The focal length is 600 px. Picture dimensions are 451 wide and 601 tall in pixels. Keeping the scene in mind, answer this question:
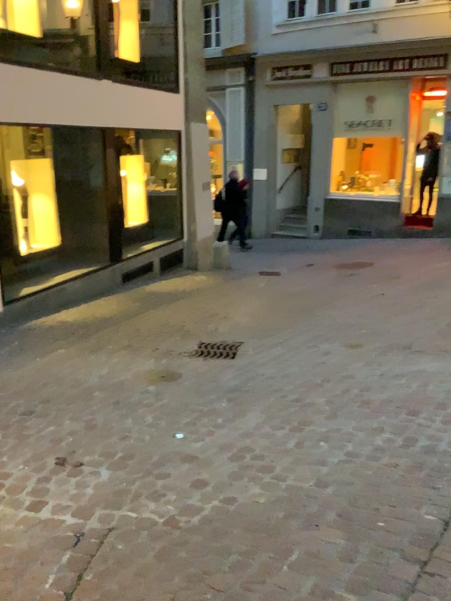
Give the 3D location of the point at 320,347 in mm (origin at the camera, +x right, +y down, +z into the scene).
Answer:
(793, 392, 4976)

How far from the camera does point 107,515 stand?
2544 millimetres

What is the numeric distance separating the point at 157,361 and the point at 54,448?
1602 millimetres

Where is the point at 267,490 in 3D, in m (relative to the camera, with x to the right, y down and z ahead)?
(0.19, 0.87, 2.70)

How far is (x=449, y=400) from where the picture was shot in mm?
3668

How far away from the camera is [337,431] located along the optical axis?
331cm

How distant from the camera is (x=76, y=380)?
4.22 meters

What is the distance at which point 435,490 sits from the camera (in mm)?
2600

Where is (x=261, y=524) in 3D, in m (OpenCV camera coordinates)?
(0.15, 0.92, 2.43)

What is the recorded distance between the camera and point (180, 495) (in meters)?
2.70

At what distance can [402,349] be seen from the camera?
15.7 feet

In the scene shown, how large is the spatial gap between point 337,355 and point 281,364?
473 millimetres

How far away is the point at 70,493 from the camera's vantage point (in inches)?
107

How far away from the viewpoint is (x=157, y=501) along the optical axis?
2.65m

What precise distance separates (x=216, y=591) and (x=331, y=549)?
48 centimetres
